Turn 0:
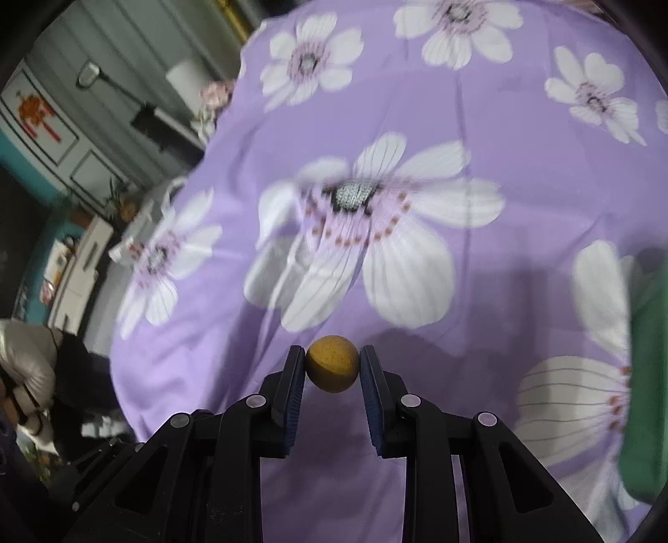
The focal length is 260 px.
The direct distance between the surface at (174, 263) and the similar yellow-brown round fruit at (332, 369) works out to 29 centimetres.
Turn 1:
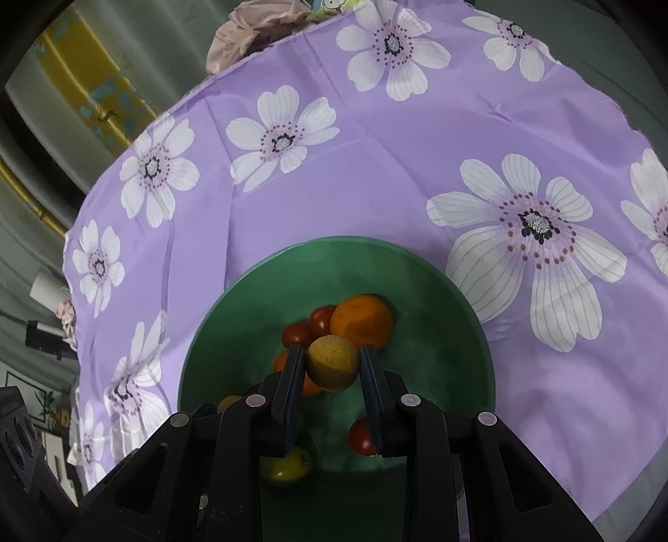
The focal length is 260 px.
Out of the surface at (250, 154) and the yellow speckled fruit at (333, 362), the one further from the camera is the surface at (250, 154).
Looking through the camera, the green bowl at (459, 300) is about 12 centimetres away.
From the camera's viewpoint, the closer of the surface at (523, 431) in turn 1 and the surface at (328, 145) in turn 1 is the surface at (523, 431) in turn 1.
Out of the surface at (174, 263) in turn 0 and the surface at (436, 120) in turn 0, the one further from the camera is the surface at (174, 263) in turn 0.
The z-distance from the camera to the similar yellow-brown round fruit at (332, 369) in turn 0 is 10 centimetres.
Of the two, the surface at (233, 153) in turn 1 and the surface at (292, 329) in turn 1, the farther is the surface at (233, 153) in turn 1.
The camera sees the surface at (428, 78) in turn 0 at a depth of 30 centimetres.
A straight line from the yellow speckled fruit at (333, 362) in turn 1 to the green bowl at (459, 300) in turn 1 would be 7 centimetres long.
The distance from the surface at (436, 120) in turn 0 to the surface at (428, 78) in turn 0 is 15 centimetres.
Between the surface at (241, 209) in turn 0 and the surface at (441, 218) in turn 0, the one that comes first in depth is the surface at (441, 218) in turn 0.
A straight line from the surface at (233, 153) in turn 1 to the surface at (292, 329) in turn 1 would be 42 centimetres long.
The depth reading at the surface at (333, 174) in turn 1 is 34 centimetres.
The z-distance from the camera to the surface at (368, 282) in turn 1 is 19 centimetres.
